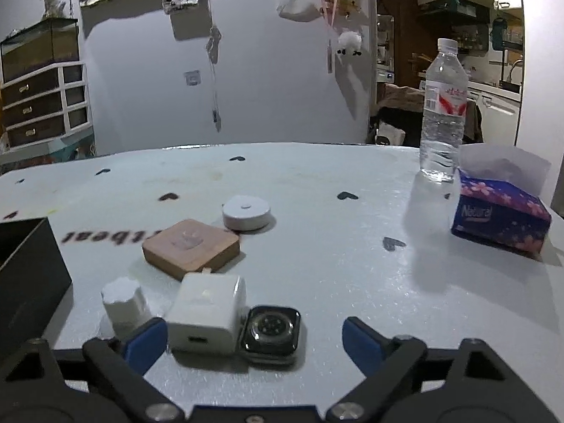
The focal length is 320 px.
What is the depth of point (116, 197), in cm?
41.6
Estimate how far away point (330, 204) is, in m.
0.360
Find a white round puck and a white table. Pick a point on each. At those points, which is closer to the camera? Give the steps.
White round puck: at (247, 214), depth ≈ 31.6 cm
White table: at (337, 254), depth ≈ 27.4 cm
Comparison: 27.4 < 31.6
Answer: white table
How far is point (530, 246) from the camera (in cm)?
24.1
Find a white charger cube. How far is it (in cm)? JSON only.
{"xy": [206, 313], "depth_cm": 18.4}
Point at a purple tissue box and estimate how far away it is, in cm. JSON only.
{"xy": [499, 216], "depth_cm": 25.2}
